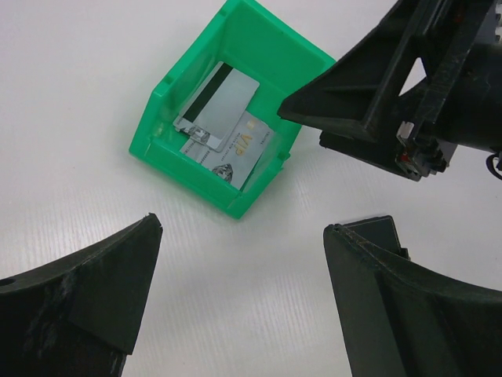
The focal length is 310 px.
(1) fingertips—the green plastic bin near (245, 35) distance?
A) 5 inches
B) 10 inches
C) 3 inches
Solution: B
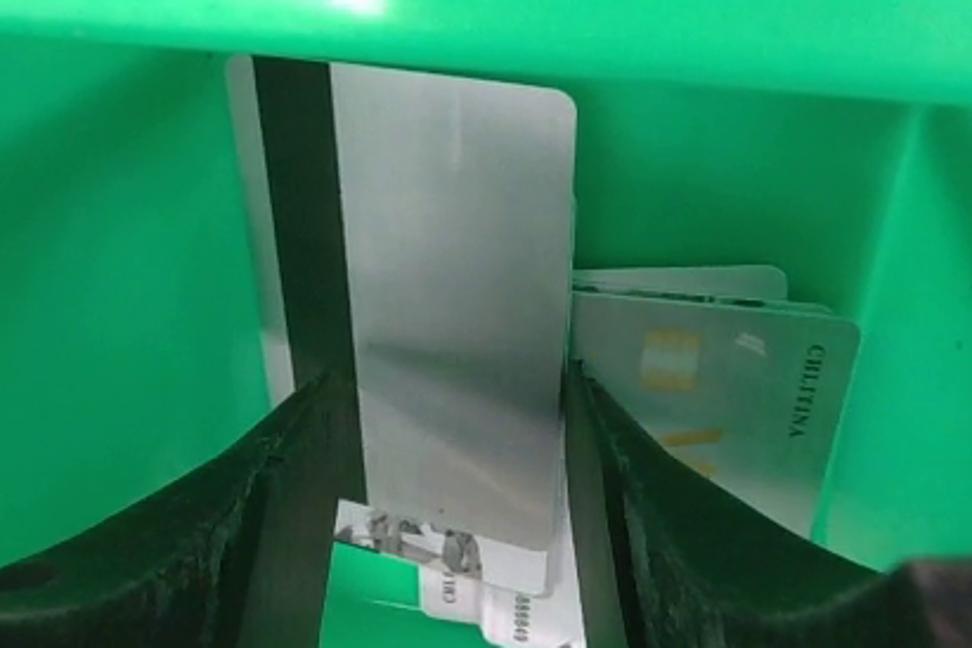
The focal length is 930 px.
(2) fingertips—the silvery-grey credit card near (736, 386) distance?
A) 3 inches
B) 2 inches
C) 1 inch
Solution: B
